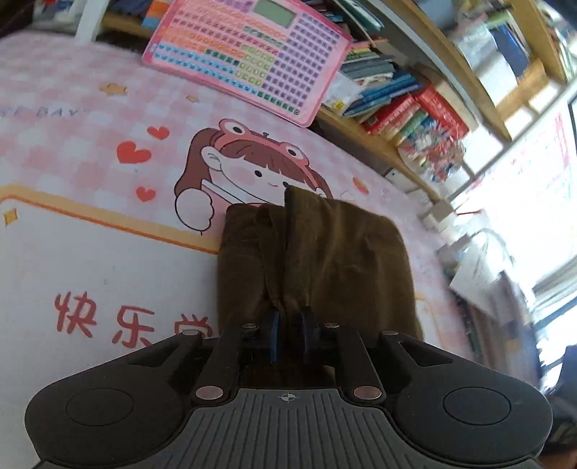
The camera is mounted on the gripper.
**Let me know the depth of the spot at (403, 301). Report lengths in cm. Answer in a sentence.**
The distance between the lens and the spot at (403, 301) is 17.2 centimetres.

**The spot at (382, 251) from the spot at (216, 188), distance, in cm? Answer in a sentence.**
The segment joining the spot at (382, 251) and the spot at (216, 188) has a length of 15.4 centimetres.

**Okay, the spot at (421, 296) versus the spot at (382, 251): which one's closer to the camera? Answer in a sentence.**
The spot at (421, 296) and the spot at (382, 251) differ in depth, and the closer of them is the spot at (382, 251).

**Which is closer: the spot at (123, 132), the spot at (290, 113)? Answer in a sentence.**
Of the spot at (123, 132) and the spot at (290, 113), nearest the camera position is the spot at (123, 132).

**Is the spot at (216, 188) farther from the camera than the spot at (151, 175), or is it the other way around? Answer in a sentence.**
Of the spot at (216, 188) and the spot at (151, 175), the one with the larger depth is the spot at (216, 188).

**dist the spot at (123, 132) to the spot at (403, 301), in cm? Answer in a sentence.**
In the real scene, the spot at (123, 132) and the spot at (403, 301) are separated by 28.2 centimetres, point to point.

